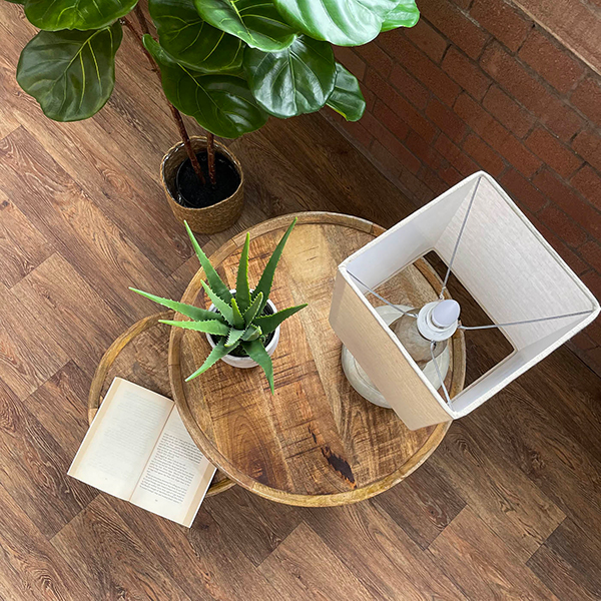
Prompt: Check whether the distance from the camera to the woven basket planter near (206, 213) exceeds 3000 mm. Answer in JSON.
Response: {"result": false}

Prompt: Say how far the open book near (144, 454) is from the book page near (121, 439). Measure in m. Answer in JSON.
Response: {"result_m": 0.052}

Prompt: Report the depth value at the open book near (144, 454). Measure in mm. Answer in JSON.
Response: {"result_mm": 1697}

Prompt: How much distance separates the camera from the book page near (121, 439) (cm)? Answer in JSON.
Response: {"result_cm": 168.3}

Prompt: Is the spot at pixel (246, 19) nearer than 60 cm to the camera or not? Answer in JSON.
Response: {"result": false}

